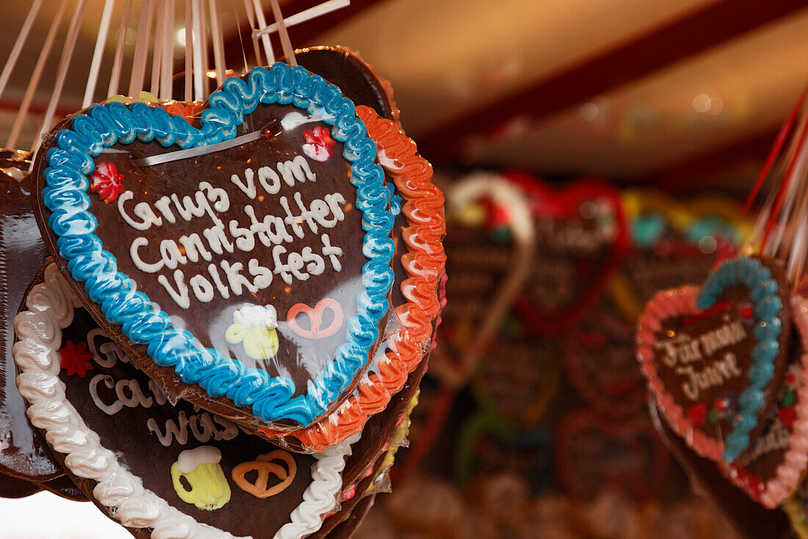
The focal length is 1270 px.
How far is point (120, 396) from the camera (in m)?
0.691
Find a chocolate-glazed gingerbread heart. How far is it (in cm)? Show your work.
Pixel: (159, 436)
Endpoints: (14, 348), (314, 530)
Span in the image = sqrt((314 - 14)**2 + (530 - 348)**2) = 351 px
Actual span ~ 19.0 cm
Distance = focal length * actual span / span in the image = 1270 * 19.0 / 351 = 68.7 cm
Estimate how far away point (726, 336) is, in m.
1.025
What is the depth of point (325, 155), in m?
0.705
